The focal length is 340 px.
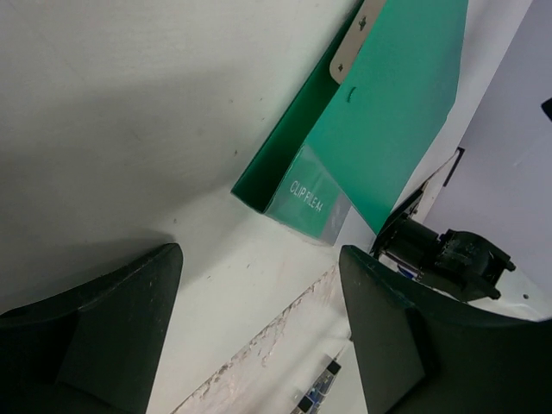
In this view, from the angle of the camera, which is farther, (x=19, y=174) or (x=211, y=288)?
(x=211, y=288)

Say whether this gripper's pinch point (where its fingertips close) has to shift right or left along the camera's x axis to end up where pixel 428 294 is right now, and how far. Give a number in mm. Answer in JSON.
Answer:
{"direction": "right", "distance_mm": 47}

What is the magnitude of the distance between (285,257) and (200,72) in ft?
0.549

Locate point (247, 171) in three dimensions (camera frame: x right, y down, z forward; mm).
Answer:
(-12, -20, 162)

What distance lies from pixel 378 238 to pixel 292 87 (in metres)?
0.342

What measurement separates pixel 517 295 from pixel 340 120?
0.392m

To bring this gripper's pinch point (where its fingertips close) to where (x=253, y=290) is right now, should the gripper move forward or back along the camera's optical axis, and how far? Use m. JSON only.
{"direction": "forward", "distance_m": 0.089}

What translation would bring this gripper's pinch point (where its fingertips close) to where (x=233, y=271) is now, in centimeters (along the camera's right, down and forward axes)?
(-1.8, 1.8, 5.3)

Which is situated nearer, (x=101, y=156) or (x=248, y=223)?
(x=101, y=156)

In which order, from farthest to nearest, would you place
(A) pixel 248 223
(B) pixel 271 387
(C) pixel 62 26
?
1. (B) pixel 271 387
2. (A) pixel 248 223
3. (C) pixel 62 26

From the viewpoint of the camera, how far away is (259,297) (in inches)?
10.03

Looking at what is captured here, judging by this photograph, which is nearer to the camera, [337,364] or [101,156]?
[101,156]

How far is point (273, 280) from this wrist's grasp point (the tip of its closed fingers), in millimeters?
117

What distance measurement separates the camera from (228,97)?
129mm

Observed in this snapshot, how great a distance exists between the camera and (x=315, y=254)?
305 millimetres

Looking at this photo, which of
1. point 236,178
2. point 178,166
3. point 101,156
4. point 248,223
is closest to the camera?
point 101,156

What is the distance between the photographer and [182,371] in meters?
0.219

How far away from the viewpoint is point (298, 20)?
137mm

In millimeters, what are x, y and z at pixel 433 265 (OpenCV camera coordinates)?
(220, 72, 458)

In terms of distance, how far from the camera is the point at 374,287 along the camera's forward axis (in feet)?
0.328

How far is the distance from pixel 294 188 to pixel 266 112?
0.126 feet

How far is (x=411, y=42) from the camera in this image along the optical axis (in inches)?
8.51

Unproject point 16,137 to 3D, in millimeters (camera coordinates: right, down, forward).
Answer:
(-63, -18, 82)

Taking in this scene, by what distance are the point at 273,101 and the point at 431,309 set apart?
0.110m

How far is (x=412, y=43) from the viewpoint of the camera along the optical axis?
0.217 meters

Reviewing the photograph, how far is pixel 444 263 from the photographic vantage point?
444mm

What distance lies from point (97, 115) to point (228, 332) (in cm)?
18.7
